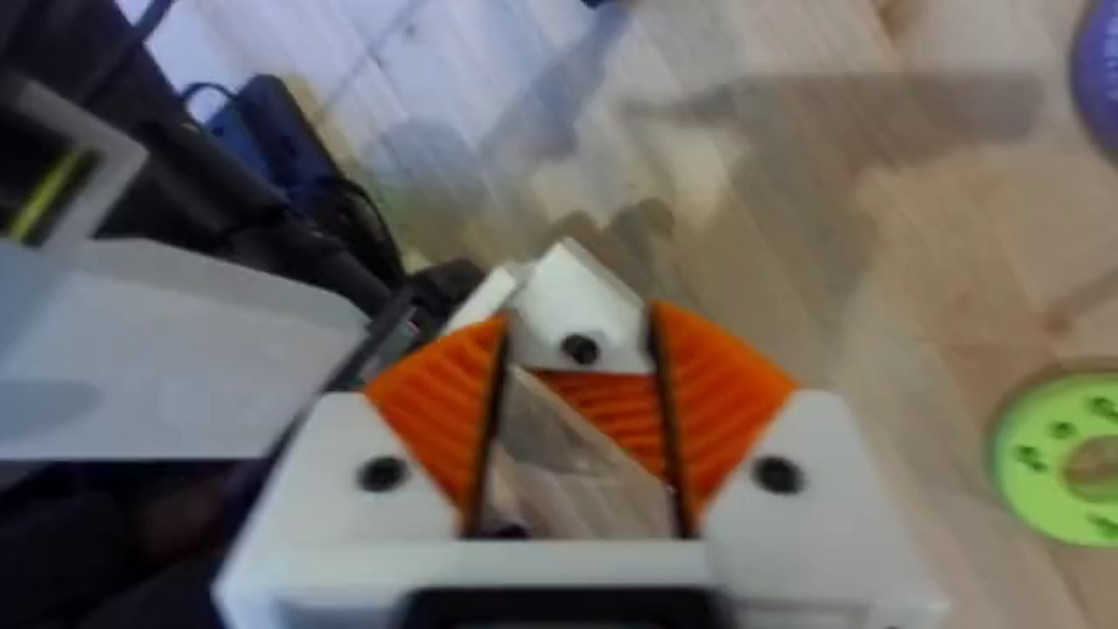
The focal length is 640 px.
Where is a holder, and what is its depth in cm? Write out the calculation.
Pixel: (568, 324)
Opposite edges: (581, 245), (581, 369)
Apparent span = 369 - 245 = 124 px
Real span ≈ 3.9 cm
Depth = focal length * real span / apparent span = 640 * 3.9 / 124 = 20.1 cm
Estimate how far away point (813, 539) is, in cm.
10.6
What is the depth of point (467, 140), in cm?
36.9
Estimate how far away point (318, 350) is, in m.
0.192
